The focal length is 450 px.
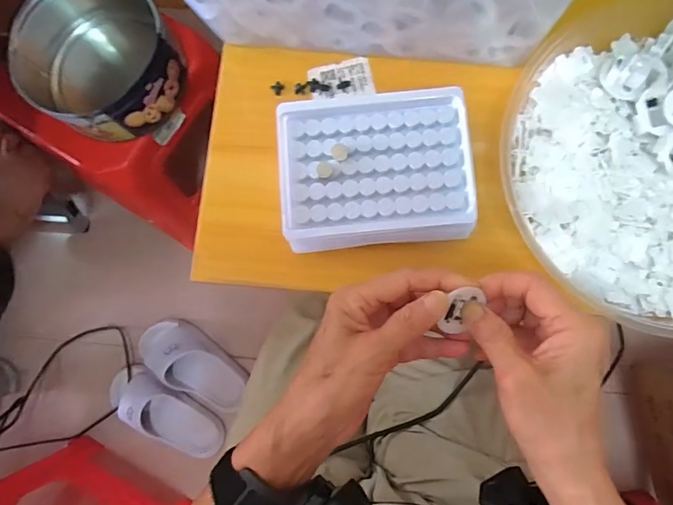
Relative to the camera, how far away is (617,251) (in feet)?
0.966

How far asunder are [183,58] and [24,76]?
20.2cm

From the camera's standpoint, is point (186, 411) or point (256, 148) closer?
point (256, 148)

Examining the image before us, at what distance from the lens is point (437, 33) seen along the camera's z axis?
0.322 metres

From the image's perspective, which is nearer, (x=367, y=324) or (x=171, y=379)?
(x=367, y=324)

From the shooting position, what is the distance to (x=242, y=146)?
1.213ft

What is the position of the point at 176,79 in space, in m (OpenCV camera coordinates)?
(-0.210, -0.229, 0.654)

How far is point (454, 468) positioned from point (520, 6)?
1.157 ft

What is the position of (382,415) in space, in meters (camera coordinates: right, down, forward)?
(0.049, 0.166, 0.442)

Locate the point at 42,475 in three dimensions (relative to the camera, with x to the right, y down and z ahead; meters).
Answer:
(-0.462, 0.358, 0.747)

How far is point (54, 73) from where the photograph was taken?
0.694 meters

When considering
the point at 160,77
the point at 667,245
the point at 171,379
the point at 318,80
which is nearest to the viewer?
the point at 667,245

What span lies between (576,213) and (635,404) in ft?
1.997

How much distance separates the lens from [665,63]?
30.9cm

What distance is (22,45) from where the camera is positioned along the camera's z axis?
0.652 metres

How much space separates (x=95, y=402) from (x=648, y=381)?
98.8 centimetres

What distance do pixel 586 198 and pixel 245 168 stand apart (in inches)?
10.01

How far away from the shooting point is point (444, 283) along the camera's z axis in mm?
260

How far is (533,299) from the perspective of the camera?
0.245 meters

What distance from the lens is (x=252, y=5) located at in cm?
33.1

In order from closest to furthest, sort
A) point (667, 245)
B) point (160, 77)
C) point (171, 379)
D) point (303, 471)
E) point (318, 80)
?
point (303, 471) < point (667, 245) < point (318, 80) < point (160, 77) < point (171, 379)

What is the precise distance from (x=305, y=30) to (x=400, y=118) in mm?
98
